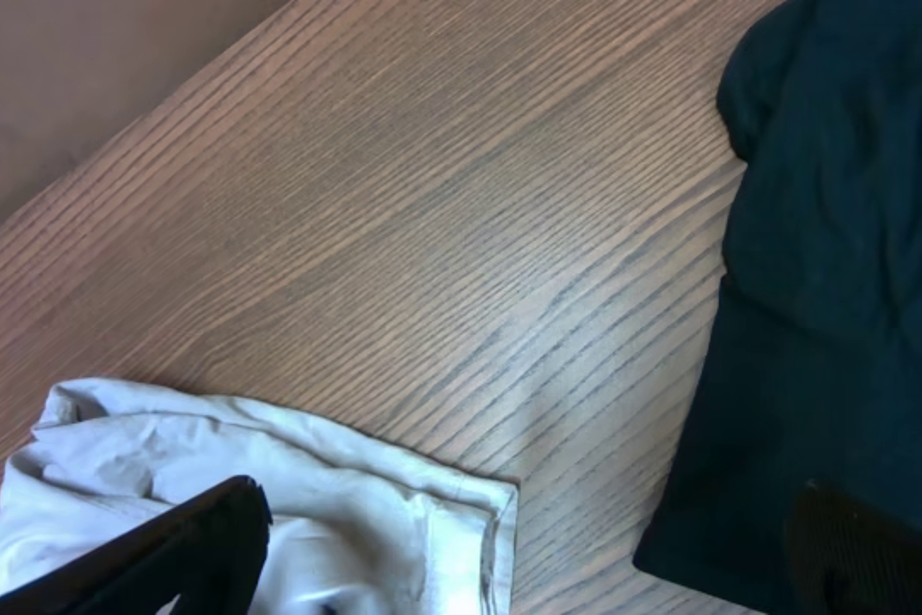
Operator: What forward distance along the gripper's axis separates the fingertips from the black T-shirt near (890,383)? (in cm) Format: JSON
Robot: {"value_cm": 15.1}
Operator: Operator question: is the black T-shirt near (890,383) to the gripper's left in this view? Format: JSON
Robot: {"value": false}
